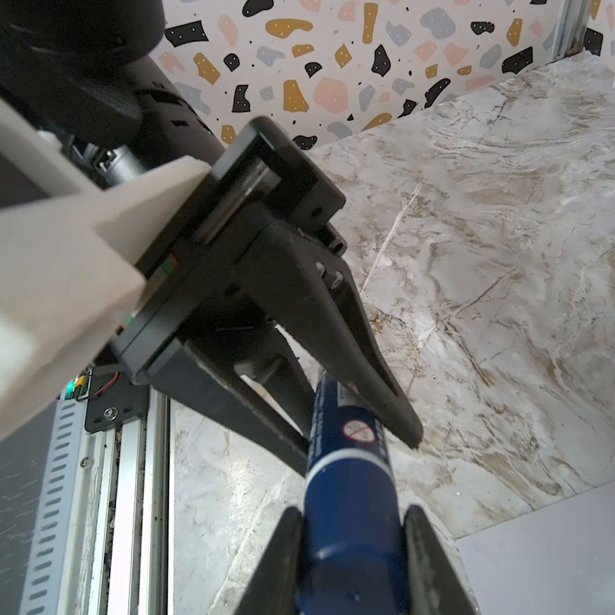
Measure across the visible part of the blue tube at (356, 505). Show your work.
Real size: about 2.2 cm
Edge pixels: (304, 502), (398, 509)
Apparent size = sqrt((398 - 304)^2 + (509 - 502)^2) = 94 px
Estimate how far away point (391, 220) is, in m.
0.514
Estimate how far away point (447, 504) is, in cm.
33.5
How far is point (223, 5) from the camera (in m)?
0.521
